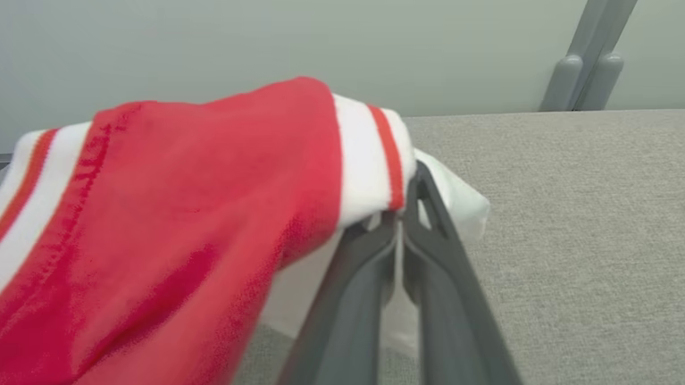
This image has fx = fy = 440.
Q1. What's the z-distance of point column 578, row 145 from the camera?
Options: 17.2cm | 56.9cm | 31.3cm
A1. 31.3cm

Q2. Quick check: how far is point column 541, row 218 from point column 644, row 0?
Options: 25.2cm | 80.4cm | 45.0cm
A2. 45.0cm

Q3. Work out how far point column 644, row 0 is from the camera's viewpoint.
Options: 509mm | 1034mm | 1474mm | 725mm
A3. 509mm

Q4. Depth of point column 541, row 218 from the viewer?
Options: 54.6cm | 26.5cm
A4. 26.5cm

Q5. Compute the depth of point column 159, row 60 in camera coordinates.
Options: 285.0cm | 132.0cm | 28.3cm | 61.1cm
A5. 61.1cm

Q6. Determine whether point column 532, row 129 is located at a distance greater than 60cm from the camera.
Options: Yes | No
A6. No

